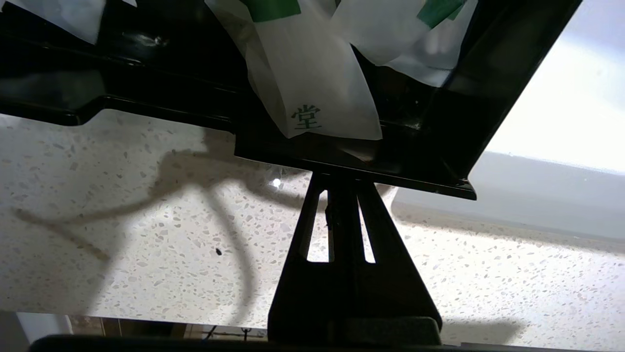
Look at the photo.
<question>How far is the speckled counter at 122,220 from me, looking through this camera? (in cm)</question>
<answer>Maybe 18.3cm.</answer>
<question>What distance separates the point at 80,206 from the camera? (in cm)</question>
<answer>It's 17.5cm away.</answer>
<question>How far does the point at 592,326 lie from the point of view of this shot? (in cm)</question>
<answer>I'd estimate 28.0cm.</answer>
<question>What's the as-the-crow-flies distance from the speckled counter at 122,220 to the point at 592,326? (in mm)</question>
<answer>It's about 387mm.</answer>
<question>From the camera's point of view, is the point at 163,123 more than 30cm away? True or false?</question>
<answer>False.</answer>
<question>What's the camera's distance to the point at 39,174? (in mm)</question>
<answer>161mm or so.</answer>
